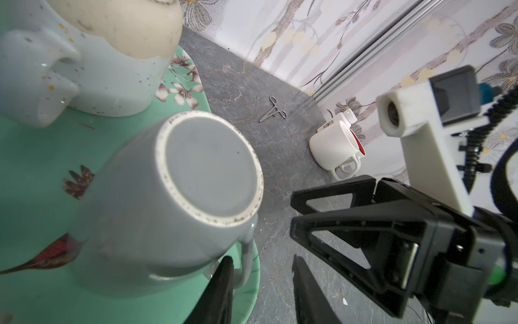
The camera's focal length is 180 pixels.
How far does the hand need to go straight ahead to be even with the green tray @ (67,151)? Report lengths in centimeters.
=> About 5.5 cm
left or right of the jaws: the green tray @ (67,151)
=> Left
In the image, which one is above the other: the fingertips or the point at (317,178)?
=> The point at (317,178)
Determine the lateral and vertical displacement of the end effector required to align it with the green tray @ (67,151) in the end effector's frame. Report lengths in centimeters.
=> 13.6 cm left and 3.7 cm up
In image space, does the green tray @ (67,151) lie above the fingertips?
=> Yes
